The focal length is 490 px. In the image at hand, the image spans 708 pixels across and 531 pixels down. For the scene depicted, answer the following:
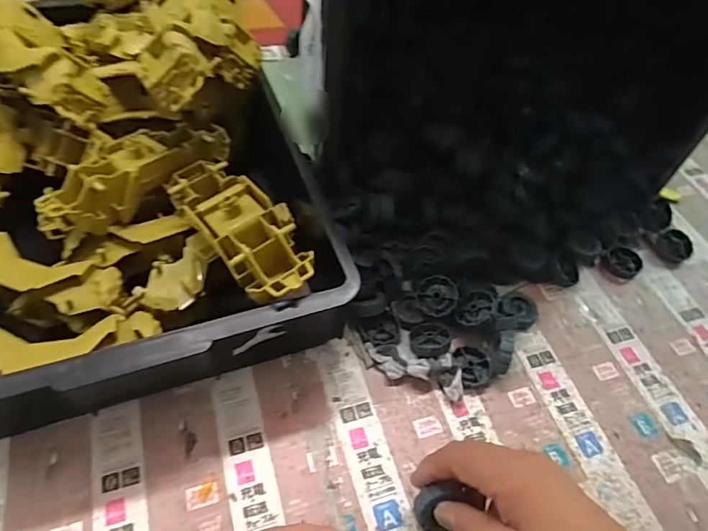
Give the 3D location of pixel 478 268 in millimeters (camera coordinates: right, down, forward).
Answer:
(129, 3, 509)

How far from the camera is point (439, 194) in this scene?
551 mm

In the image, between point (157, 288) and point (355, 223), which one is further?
point (355, 223)

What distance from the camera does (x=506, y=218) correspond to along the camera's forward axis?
52.9 centimetres

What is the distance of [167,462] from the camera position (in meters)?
0.387

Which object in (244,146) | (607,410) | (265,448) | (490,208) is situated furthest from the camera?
(244,146)

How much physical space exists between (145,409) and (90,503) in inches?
2.97

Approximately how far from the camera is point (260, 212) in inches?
15.74

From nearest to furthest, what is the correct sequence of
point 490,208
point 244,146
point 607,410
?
point 607,410 < point 490,208 < point 244,146

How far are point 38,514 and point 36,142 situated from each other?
0.339 m

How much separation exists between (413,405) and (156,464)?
0.713 ft

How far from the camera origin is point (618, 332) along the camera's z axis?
49.5 centimetres

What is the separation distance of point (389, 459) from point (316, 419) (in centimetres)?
6.9

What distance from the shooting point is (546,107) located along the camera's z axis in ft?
1.777

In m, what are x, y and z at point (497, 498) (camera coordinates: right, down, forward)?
(0.090, 0.147, 0.308)

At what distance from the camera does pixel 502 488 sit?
0.311 meters

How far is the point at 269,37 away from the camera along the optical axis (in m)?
0.778

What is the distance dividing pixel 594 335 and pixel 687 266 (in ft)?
0.535

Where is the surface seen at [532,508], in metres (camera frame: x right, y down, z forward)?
(0.109, 0.148, 0.300)

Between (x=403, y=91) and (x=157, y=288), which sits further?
(x=403, y=91)

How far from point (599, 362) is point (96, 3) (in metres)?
0.678

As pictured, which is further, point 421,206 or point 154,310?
point 421,206

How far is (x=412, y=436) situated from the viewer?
421 mm
